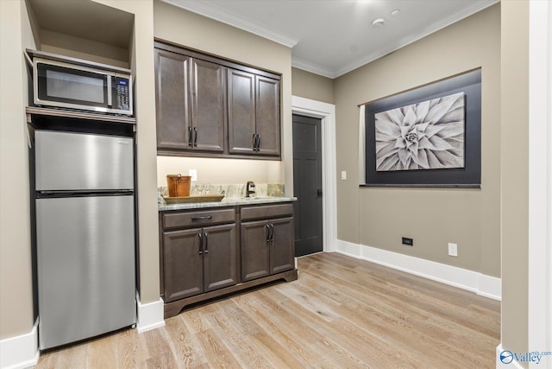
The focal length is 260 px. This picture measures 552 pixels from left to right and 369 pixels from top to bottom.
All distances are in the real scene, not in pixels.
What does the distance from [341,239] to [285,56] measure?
9.12ft

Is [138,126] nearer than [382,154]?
Yes

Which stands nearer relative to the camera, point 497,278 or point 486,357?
point 486,357

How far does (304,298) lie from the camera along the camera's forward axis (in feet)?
8.23

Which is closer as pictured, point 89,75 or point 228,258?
point 89,75

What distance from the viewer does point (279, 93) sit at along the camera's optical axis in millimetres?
3098

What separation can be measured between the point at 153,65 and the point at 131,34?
0.34m

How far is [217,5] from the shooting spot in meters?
2.49

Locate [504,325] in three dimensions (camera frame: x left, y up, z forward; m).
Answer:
(-1.22, -0.75, 1.36)

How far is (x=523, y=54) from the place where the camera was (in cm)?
126

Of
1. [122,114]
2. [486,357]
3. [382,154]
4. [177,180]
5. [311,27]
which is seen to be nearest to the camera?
[486,357]

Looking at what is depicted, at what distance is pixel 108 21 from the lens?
2.06 m

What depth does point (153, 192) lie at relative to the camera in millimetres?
2090

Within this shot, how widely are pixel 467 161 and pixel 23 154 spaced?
378cm

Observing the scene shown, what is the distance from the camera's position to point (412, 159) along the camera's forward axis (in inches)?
125

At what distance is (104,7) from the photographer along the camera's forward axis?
6.25 feet

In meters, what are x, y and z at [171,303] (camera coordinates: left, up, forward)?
(0.89, -1.01, 2.17)

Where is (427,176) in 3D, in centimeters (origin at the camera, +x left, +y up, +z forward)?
(-180, 9, 304)

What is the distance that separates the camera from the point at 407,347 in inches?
68.8

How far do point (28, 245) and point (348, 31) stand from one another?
11.5 ft

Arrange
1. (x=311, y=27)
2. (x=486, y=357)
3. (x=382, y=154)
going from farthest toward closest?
(x=382, y=154) → (x=311, y=27) → (x=486, y=357)

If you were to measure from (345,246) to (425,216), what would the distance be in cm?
132

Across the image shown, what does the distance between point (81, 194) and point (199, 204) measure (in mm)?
861
